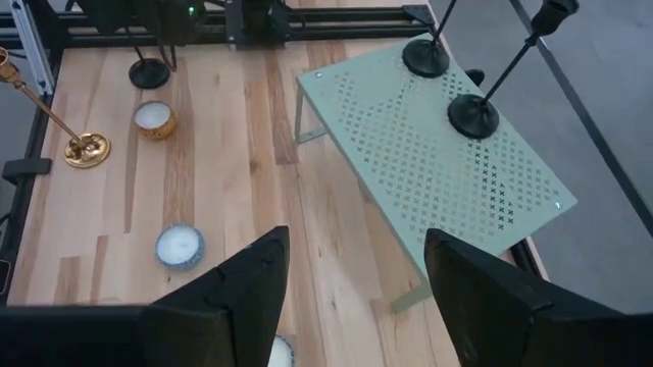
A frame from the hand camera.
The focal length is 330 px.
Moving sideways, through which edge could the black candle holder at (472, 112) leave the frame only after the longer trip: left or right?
left
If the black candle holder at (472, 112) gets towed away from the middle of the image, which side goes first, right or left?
right
